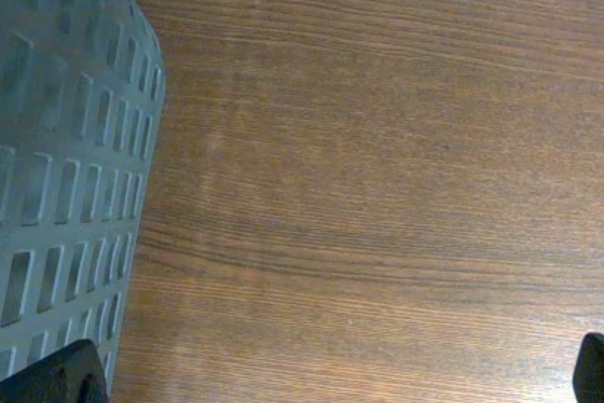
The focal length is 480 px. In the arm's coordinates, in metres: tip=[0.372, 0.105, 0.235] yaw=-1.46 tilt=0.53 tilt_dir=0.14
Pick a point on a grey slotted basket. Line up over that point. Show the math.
Grey slotted basket: pixel (18, 68)
Where the gripper would land: (346, 267)
Error right in the image ≈ -0.122 m
Error up in the image ≈ 0.085 m
Image right, in the arm's axes = (cos(yaw), sin(yaw)) = (cos(-1.46), sin(-1.46)) = (0.111, -0.994)
Image up, in the arm's axes = (-sin(yaw), cos(yaw)) = (0.994, 0.111)
Move = error right * image right + error up * image up = -0.122 * (0.111, -0.994) + 0.085 * (0.994, 0.111) = (0.071, 0.131) m
New position = tip + move = (0.372, 0.105) + (0.071, 0.131) = (0.443, 0.236) m
Distance to move = sqrt(0.071^2 + 0.131^2) = 0.149 m
Already lined up (within 0.02 m)? 0.149 >= 0.02, so no
